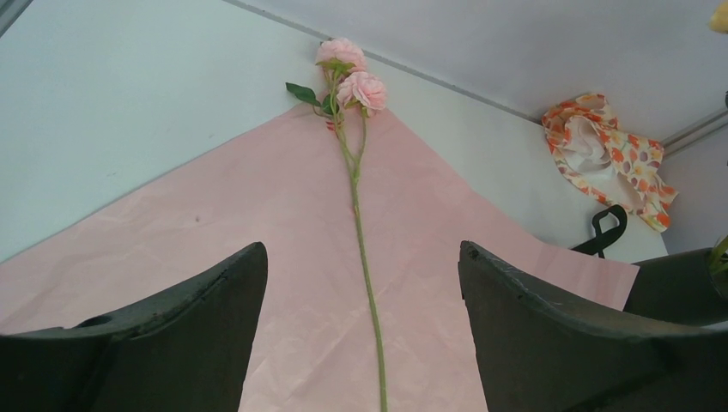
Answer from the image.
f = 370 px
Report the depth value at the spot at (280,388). 0.364 m
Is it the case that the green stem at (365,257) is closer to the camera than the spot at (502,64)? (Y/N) Y
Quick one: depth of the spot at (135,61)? 0.463 m
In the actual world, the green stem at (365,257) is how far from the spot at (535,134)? 0.479 m
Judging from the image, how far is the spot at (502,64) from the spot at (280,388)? 0.636 m
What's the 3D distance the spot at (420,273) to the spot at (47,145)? 0.443 m
